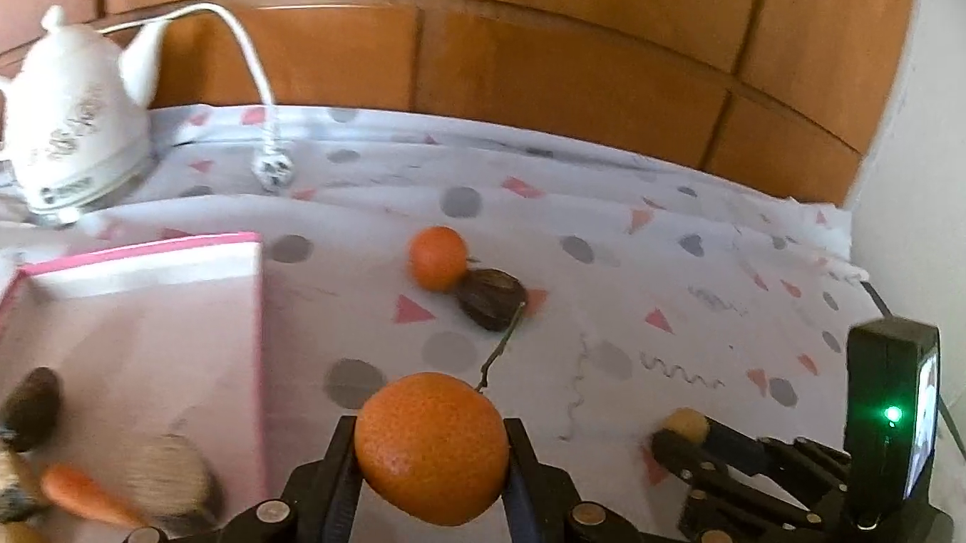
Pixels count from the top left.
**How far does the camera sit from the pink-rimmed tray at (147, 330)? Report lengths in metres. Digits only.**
0.213

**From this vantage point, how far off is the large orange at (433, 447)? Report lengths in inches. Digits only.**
3.7

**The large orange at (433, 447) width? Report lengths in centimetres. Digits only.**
3.9

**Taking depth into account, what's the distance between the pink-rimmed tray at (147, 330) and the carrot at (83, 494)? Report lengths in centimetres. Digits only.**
10.9

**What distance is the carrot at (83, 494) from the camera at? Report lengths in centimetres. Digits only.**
12.6

